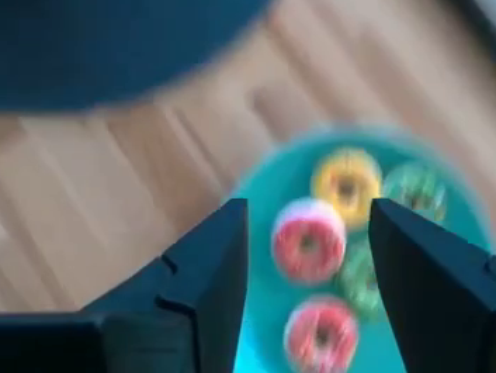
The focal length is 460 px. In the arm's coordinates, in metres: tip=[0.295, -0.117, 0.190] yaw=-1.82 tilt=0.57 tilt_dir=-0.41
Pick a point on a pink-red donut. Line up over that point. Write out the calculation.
Pink-red donut: at (307, 241)
Spot straight below the gripper: (261, 226)
Offset right in the image ≈ 0.028 m
Offset up in the image ≈ -0.009 m
Image right, in the arm's axes = (cos(yaw), sin(yaw)) = (cos(-1.82), sin(-1.82)) = (-0.247, -0.969)
Image up, in the arm's axes = (-sin(yaw), cos(yaw)) = (0.969, -0.247)
Move = offset right × image right + offset up × image up = 0.028 × (-0.247, -0.969) + (-0.009) × (0.969, -0.247) = (-0.016, -0.025) m
Target = tip + move = (0.295, -0.117) + (-0.016, -0.025) = (0.279, -0.142) m
Distance to move = √((-0.016)² + (-0.025)²) = 0.030 m
Lined up to begin with (within 0.02 m)? 0.030 ≥ 0.02, so no
